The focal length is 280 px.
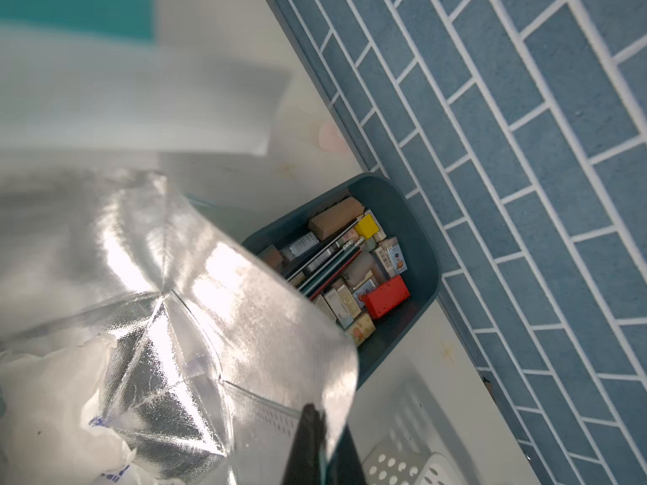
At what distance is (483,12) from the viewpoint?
29.7 cm

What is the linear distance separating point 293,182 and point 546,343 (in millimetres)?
379

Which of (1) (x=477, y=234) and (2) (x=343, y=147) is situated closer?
(1) (x=477, y=234)

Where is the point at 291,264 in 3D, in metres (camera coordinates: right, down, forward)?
(-0.036, 0.024, 0.320)

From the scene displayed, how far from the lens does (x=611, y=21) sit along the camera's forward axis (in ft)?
0.785

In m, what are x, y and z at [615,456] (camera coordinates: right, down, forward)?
(0.355, 0.243, 0.349)

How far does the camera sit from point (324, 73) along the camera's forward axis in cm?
47.5

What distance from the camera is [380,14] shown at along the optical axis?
372 mm

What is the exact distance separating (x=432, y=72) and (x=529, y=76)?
10.2cm

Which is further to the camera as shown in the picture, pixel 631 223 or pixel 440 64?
pixel 440 64

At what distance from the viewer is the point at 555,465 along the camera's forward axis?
1.341ft

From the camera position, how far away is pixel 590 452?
369mm

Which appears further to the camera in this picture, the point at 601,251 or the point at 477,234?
the point at 477,234

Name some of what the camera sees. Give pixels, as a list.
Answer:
- ice pack (53, 398)

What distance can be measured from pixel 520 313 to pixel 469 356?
4.63 inches

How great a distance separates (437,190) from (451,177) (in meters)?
0.027

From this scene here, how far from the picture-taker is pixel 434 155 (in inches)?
15.39

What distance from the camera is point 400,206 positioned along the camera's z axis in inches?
15.04
